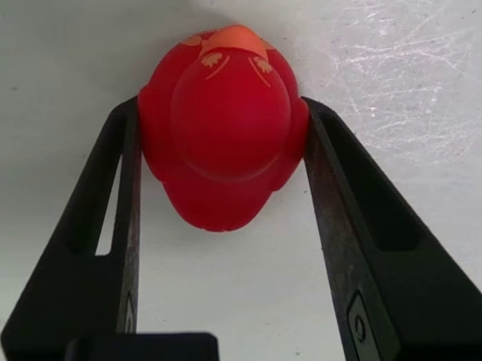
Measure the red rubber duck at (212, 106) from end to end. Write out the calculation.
Physical span ≈ 4.3 cm
Endpoints: (175, 46), (269, 196)
Span in pixels = √((269 - 175)² + (196 - 46)²) = 177 px
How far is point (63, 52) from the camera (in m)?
0.124
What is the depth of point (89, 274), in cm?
7.3
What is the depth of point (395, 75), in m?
0.124
